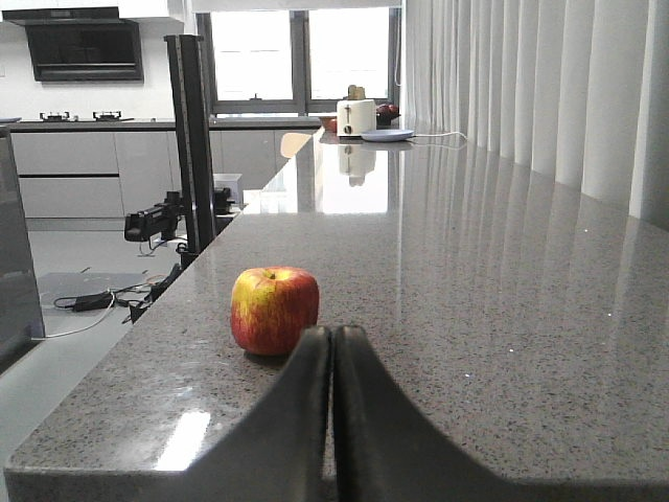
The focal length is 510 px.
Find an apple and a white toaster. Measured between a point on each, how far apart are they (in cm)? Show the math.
Apple: pixel (274, 310), depth ≈ 39.1 cm
White toaster: pixel (359, 116), depth ≈ 233.4 cm
Gap across the image ≈ 61.3 cm
Depth gap = 233.4 - 39.1 = 194.3 cm
Straight-line distance = √(gap across the image² + depth gap²) = √(61.3² + 194.3²) = 203.7 cm
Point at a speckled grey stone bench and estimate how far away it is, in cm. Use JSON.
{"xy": [491, 314], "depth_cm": 49.3}
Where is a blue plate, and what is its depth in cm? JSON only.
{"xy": [388, 134], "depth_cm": 218.2}
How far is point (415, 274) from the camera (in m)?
0.602
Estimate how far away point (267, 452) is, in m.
0.072
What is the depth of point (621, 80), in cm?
89.4
